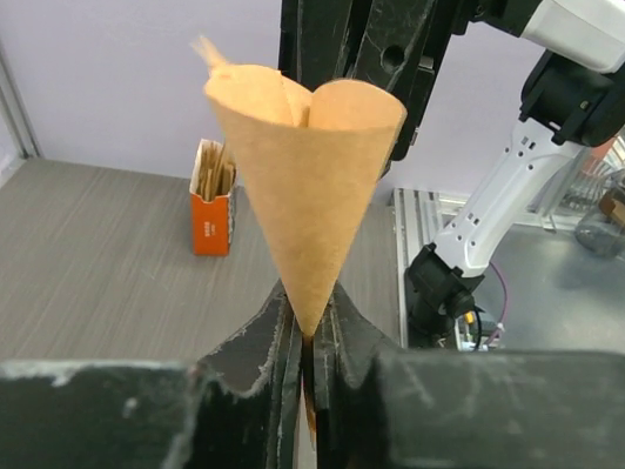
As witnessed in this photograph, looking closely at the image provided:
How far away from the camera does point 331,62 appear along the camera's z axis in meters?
0.171

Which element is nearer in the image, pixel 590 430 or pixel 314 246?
pixel 590 430

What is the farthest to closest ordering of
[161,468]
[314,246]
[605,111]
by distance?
[605,111]
[314,246]
[161,468]

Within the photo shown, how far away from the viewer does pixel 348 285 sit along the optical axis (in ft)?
2.398

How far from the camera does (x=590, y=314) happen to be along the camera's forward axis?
0.729 metres

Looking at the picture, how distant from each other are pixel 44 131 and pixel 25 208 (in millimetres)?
184

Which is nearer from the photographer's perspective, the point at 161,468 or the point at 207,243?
the point at 161,468

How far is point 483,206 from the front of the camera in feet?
1.761

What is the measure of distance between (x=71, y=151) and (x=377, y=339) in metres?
0.970

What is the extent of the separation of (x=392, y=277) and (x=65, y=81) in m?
0.662

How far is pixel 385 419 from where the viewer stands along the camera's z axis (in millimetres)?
35

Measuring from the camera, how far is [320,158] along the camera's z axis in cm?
8.8

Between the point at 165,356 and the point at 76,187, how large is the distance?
1.328ft

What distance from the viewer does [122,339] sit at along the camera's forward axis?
2.064ft

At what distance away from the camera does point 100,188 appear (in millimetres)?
841

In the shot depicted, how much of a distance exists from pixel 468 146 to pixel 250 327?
814mm

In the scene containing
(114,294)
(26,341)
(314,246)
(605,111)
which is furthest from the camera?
(114,294)

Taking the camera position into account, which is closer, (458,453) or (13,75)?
(458,453)

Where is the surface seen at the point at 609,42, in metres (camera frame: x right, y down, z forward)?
(0.252, -0.163, 0.380)

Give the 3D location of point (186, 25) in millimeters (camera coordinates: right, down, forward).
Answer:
(-199, -330, 722)

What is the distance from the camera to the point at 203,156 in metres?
0.729

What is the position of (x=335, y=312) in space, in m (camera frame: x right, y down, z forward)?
(0.005, 0.018, 0.106)

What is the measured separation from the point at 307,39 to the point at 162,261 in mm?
620
